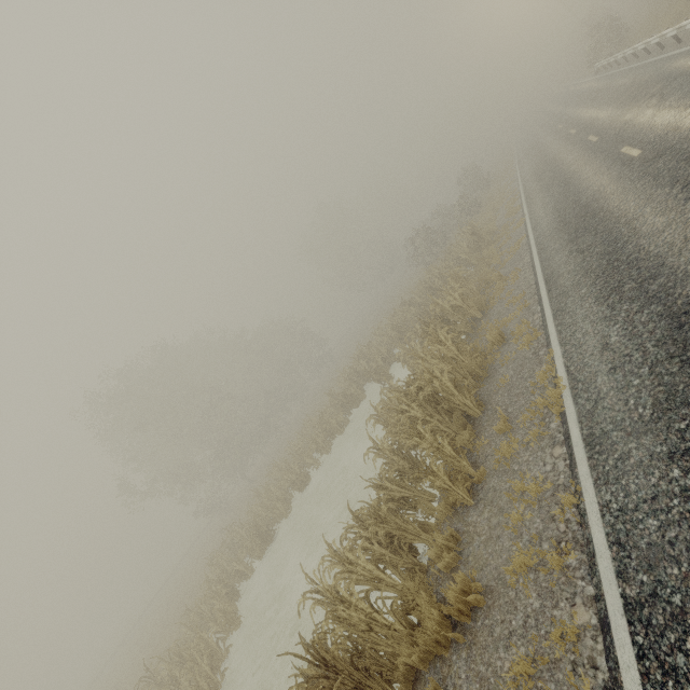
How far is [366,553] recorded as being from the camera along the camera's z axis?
7.03 meters

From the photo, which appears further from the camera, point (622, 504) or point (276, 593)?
point (276, 593)

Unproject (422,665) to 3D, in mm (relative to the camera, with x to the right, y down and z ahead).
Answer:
(1115, 4641, 4992)

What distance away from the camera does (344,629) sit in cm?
567

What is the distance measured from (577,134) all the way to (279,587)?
25970 mm

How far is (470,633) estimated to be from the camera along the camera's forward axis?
15.7ft

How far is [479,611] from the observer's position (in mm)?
4906

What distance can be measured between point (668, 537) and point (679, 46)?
2087cm

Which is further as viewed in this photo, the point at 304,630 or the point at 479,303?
the point at 479,303

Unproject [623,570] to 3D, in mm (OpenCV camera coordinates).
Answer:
(2928, 2373, 3625)

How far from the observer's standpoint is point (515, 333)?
9.56m

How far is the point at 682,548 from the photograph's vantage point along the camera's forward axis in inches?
130

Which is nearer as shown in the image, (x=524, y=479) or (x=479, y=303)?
(x=524, y=479)

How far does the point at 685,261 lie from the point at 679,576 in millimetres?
4968

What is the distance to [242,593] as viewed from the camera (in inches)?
652

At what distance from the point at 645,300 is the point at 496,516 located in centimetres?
447

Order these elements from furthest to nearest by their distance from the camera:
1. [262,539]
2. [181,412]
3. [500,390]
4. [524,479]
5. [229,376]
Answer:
1. [229,376]
2. [181,412]
3. [262,539]
4. [500,390]
5. [524,479]

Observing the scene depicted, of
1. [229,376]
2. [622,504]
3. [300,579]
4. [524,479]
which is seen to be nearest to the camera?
[622,504]

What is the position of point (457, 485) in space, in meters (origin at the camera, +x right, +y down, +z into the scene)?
(2.15, 2.68, 6.58)

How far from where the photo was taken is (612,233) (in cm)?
827

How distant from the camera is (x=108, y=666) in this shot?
1319 inches
